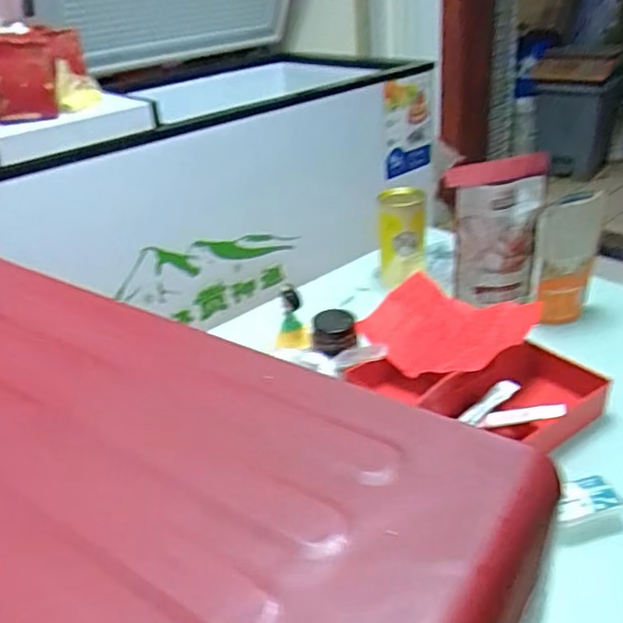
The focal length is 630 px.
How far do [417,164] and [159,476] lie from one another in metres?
1.915

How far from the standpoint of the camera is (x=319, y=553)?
27.1 cm

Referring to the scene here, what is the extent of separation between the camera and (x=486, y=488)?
29.0 centimetres

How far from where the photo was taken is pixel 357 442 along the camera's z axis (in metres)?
0.330

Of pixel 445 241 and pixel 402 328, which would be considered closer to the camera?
pixel 402 328

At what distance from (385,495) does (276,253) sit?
1.523 m

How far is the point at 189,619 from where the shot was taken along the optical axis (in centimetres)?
25.1

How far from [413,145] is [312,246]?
0.530 metres

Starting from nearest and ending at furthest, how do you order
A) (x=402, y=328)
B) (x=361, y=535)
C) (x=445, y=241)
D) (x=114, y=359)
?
1. (x=361, y=535)
2. (x=114, y=359)
3. (x=402, y=328)
4. (x=445, y=241)

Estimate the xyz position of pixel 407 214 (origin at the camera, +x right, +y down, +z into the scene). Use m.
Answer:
(0.167, -0.168, 1.102)

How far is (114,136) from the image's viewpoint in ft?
4.570

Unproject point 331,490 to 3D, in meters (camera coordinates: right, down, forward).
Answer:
(0.010, 0.086, 0.303)

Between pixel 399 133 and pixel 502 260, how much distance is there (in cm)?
109.9

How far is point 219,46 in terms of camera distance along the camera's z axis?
2.307 m

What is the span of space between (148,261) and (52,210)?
28.5 centimetres

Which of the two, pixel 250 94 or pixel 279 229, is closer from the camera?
pixel 279 229

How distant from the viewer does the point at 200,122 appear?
4.956 feet

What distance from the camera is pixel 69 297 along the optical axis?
49.9 cm

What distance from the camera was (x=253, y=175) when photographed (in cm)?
179.4

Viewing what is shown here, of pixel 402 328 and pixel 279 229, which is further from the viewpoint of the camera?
pixel 279 229

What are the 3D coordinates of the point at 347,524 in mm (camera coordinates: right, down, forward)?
(16, 96, 285)

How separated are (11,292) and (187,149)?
1.120 meters

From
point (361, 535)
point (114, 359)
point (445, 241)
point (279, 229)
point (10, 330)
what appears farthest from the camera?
point (279, 229)
